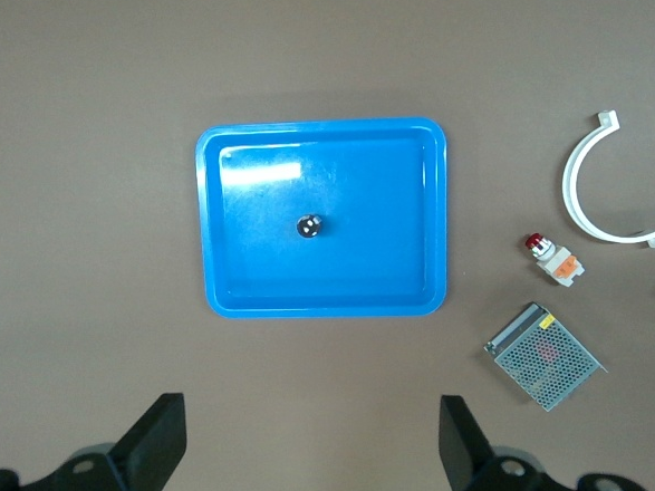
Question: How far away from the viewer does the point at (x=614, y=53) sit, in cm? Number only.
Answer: 56.2

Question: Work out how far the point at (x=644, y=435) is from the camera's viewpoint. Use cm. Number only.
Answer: 61.7

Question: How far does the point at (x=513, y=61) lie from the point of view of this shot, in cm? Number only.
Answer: 57.3

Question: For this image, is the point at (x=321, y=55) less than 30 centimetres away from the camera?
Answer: no

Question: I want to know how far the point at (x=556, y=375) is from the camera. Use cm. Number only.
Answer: 57.7

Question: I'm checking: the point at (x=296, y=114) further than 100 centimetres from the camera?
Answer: no

